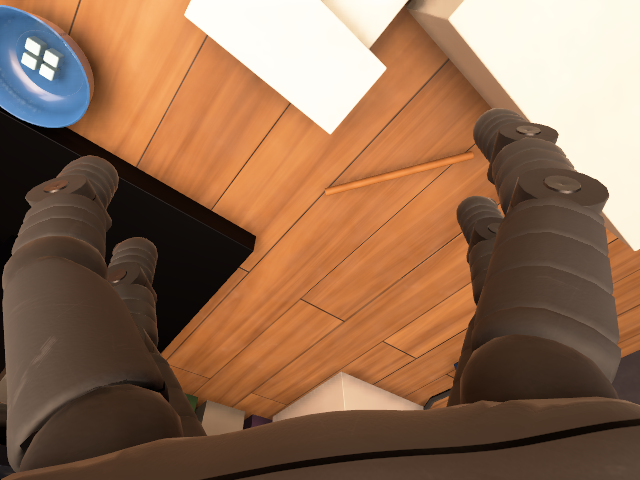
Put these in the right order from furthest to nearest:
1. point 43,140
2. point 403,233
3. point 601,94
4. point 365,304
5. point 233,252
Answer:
point 365,304 → point 403,233 → point 233,252 → point 43,140 → point 601,94

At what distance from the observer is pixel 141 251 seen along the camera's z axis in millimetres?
134

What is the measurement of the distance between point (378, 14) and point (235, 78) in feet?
0.602

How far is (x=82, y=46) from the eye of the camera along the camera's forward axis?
1.269ft

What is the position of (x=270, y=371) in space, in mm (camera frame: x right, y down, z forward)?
(-123, 326, 827)

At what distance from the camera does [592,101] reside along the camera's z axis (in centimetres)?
31.2

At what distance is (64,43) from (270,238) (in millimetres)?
352

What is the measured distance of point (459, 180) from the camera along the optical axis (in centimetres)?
51.7

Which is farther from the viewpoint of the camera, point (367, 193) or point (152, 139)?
point (367, 193)

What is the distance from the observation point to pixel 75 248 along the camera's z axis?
7.5cm

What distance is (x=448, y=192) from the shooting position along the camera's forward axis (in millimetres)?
529

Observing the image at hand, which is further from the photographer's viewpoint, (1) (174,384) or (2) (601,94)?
(2) (601,94)

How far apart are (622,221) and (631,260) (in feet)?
1.116

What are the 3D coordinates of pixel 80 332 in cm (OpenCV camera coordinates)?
(-3.8, 1.5, 5.3)

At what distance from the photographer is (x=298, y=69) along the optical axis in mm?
339

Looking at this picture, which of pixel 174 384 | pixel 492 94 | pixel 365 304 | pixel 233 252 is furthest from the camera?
pixel 365 304

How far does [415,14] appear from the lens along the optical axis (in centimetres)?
35.9

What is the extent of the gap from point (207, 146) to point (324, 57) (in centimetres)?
21.6

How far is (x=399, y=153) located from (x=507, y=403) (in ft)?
1.570

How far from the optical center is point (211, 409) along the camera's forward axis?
891 mm

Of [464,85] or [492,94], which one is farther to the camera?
[464,85]

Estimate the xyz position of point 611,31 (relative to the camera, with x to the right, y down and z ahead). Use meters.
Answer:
(0.242, -0.173, 0.277)

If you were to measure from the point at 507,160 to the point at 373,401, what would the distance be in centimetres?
87.1
